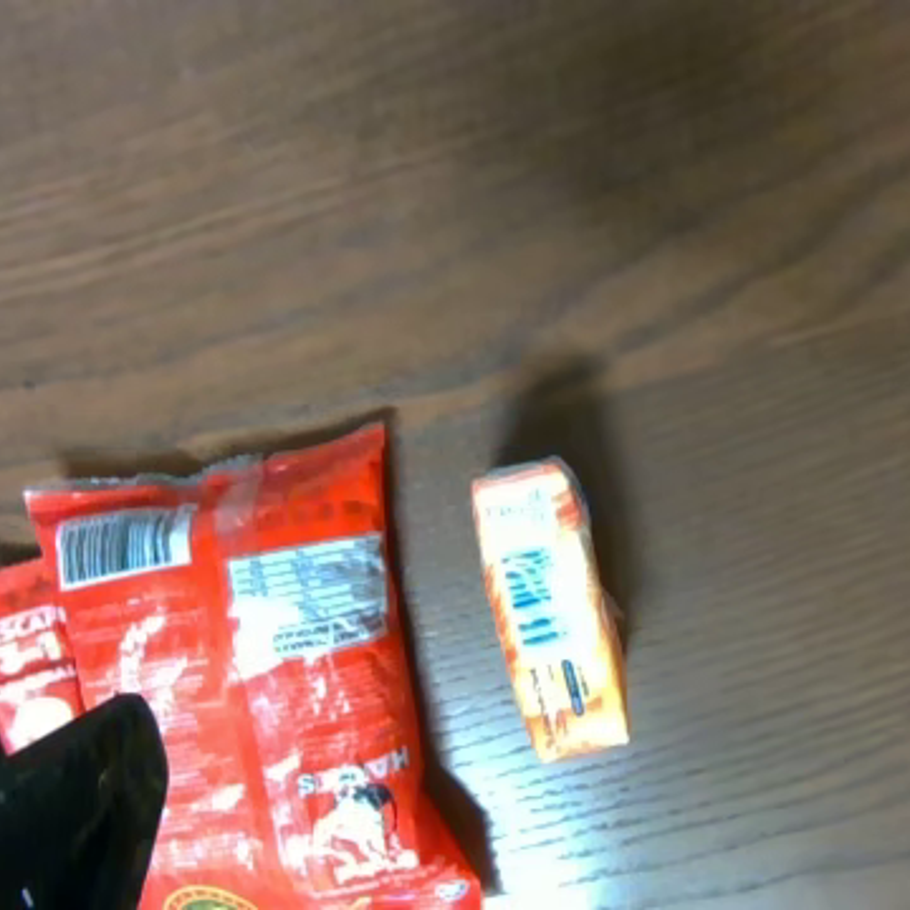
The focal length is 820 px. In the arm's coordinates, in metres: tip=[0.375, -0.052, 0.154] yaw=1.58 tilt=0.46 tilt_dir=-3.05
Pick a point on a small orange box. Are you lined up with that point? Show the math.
Small orange box: pixel (552, 607)
Spot straight below the gripper: (572, 603)
Gap right in the picture ≈ -0.005 m
Gap up in the picture ≈ -0.002 m
Picture right, in the arm's axes = (cos(yaw), sin(yaw)) = (cos(1.58), sin(1.58)) = (-0.009, 1.000)
Picture up, in the arm's axes = (-sin(yaw), cos(yaw)) = (-1.000, -0.009)
Move = gap right × picture right + gap up × picture up = -0.005 × (-0.009, 1.000) + (-0.002) × (-1.000, -0.009) = (0.002, -0.005) m
New position = tip + move = (0.375, -0.052) + (0.002, -0.005) = (0.377, -0.057) m
Length of the move = √(0.002² + (-0.005)²) = 0.005 m
Lined up (within 0.02 m)? 0.005 < 0.02, so yes
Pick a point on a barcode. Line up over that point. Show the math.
Barcode: pixel (127, 542)
Spot straight below the gripper: (572, 603)
Gap right in the picture ≈ -0.129 m
Gap up in the picture ≈ 0.011 m
Picture right, in the arm's axes = (cos(yaw), sin(yaw)) = (cos(1.58), sin(1.58)) = (-0.009, 1.000)
Picture up, in the arm's axes = (-sin(yaw), cos(yaw)) = (-1.000, -0.009)
Move = gap right × picture right + gap up × picture up = -0.129 × (-0.009, 1.000) + 0.011 × (-1.000, -0.009) = (-0.010, -0.129) m
New position = tip + move = (0.375, -0.052) + (-0.010, -0.129) = (0.365, -0.181) m
Length of the move = √((-0.010)² + (-0.129)²) = 0.129 m
Lined up before the move (within 0.02 m)? 0.129 ≥ 0.02, so no
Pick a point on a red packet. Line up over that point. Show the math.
Red packet: pixel (248, 681)
Spot straight below the gripper: (572, 603)
Gap right in the picture ≈ -0.091 m
Gap up in the picture ≈ -0.027 m
Picture right, in the arm's axes = (cos(yaw), sin(yaw)) = (cos(1.58), sin(1.58)) = (-0.009, 1.000)
Picture up, in the arm's axes = (-sin(yaw), cos(yaw)) = (-1.000, -0.009)
Move = gap right × picture right + gap up × picture up = -0.091 × (-0.009, 1.000) + (-0.027) × (-1.000, -0.009) = (0.028, -0.091) m
New position = tip + move = (0.375, -0.052) + (0.028, -0.091) = (0.403, -0.143) m
Length of the move = √(0.028² + (-0.091)²) = 0.095 m
Lined up before the move (within 0.02 m)? 0.095 ≥ 0.02, so no
